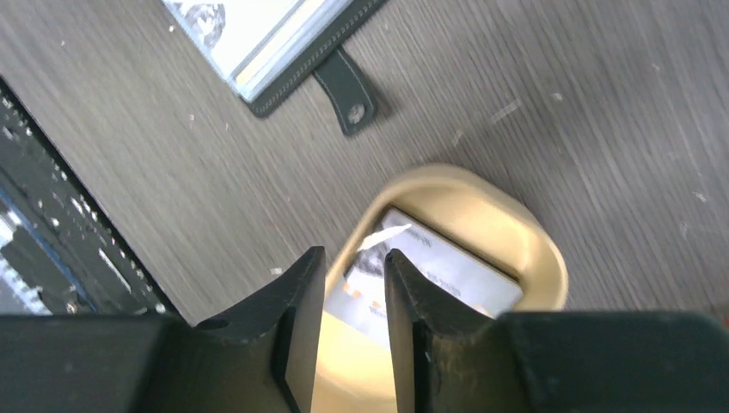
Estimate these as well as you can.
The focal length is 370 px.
Question: Seen in the photo, is the tan tray at pixel (436, 193) positioned left or right of the card holder at pixel (254, 39)?
Answer: right

Question: With respect to the card holder at pixel (254, 39), does the tan tray at pixel (436, 193) appear down or up in the frame?
Answer: down

